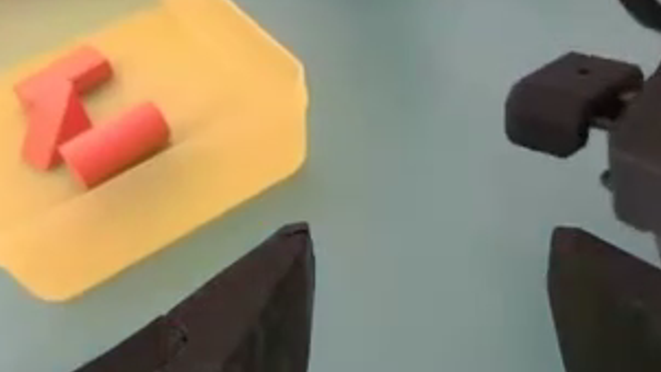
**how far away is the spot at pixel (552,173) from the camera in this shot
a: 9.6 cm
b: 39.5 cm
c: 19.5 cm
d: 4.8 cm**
b

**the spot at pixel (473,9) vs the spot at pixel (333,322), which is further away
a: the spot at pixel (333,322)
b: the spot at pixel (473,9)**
b

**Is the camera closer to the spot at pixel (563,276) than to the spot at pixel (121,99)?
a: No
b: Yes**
b

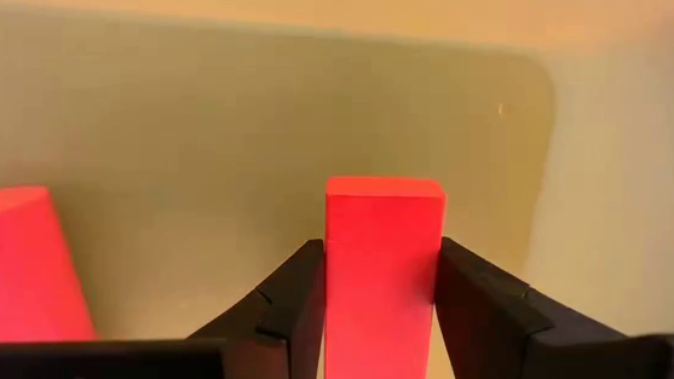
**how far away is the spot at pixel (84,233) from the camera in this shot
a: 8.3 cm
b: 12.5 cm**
b

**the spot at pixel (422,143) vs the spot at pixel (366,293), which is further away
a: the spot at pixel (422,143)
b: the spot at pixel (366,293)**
a

